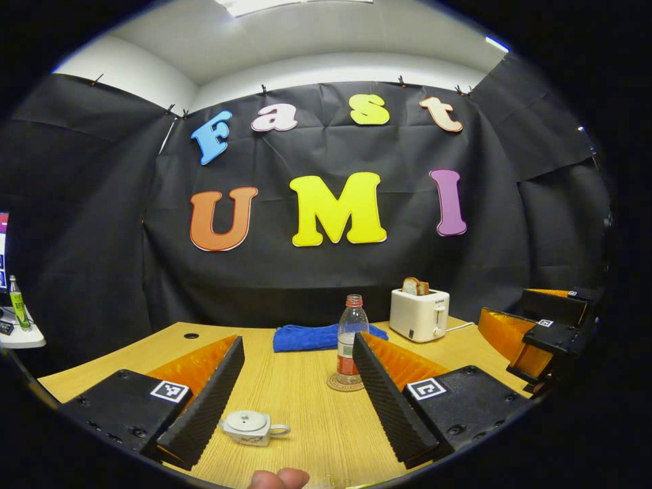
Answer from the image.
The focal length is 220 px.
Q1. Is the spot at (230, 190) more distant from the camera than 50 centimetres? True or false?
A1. true

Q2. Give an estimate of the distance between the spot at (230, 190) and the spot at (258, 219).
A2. roughly 20.6 centimetres

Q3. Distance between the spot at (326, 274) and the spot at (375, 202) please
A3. roughly 34.2 centimetres

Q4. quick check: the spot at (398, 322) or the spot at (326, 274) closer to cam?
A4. the spot at (398, 322)

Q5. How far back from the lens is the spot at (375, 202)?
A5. roughly 77.2 centimetres

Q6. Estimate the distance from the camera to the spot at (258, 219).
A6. roughly 78.1 centimetres

